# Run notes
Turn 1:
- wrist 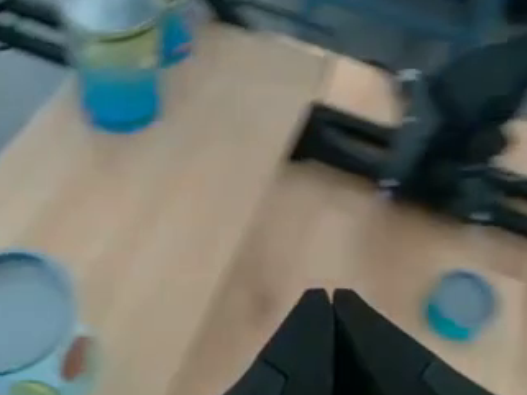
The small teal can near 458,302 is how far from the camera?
Approximately 50.2 centimeters
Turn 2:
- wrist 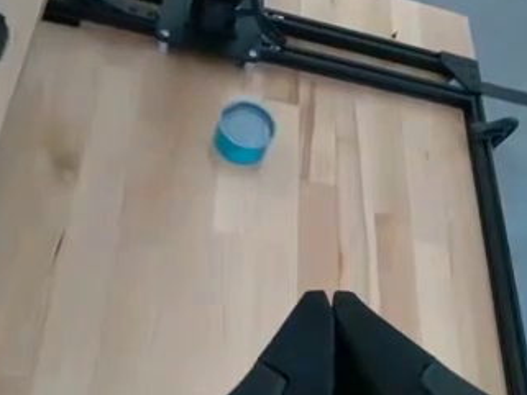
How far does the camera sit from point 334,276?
Approximately 56.9 centimeters
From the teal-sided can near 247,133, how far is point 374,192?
Approximately 17.3 centimeters
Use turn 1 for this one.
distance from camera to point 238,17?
Approximately 50.8 centimeters
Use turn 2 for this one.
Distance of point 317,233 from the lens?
Approximately 58.9 centimeters
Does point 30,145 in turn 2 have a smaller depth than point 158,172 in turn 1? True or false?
False
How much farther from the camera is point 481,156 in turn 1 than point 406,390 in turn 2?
48.5 centimeters
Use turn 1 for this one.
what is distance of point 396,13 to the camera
Approximately 187.1 centimeters
